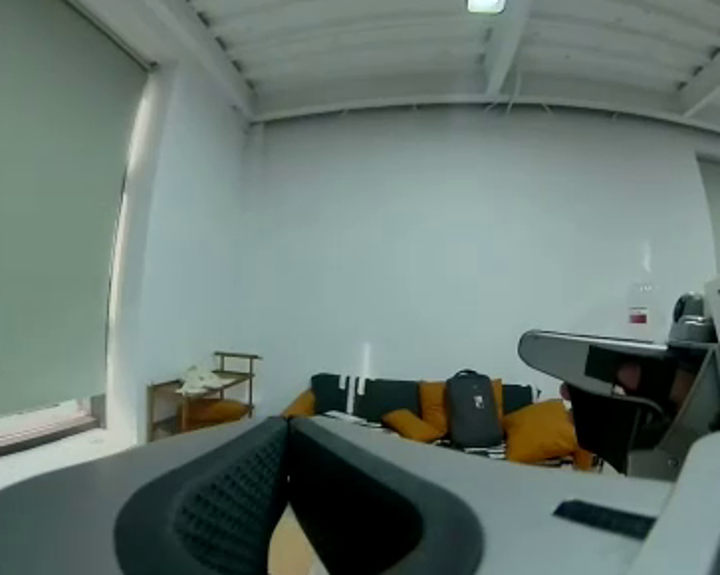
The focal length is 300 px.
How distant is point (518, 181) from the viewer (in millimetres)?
2577

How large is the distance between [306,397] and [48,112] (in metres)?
2.557

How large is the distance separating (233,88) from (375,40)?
127.7 centimetres

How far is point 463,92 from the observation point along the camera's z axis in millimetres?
2429

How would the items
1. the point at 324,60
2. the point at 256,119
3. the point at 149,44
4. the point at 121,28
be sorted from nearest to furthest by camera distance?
the point at 121,28, the point at 149,44, the point at 324,60, the point at 256,119

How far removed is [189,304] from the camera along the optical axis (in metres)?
1.874

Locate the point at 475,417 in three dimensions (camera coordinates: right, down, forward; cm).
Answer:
(79.8, 87.3, 198.6)

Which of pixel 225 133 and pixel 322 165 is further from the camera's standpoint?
pixel 322 165

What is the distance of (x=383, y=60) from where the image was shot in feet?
7.478

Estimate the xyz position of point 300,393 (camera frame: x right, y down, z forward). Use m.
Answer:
(-0.499, 0.945, 2.558)

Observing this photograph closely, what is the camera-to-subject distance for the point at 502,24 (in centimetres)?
170.5

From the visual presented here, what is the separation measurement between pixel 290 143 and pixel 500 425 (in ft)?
9.914

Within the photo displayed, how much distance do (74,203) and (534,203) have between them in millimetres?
3395

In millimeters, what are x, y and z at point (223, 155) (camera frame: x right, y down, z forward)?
(-1126, -1131, 2233)

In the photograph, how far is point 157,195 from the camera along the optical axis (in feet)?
4.917

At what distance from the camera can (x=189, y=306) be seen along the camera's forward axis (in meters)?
1.874

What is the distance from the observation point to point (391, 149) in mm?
2672

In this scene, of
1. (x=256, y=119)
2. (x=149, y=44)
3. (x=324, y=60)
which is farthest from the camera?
(x=256, y=119)

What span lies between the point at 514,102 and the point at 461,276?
171.3cm

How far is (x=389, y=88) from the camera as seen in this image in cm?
248.3

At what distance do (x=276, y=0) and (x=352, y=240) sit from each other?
1.984m

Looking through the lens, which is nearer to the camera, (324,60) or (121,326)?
(121,326)
